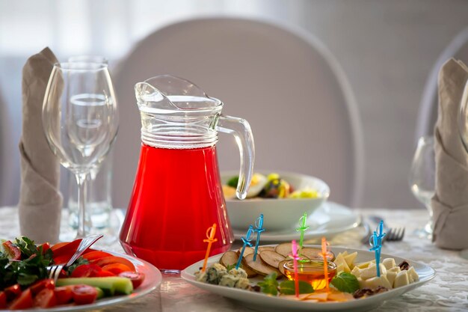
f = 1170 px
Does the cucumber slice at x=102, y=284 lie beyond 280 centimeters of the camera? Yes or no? no
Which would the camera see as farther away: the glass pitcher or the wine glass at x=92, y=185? the wine glass
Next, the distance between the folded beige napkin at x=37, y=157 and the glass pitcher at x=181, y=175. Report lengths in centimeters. 23 centimeters
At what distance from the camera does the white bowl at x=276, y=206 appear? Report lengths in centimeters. 150 centimeters
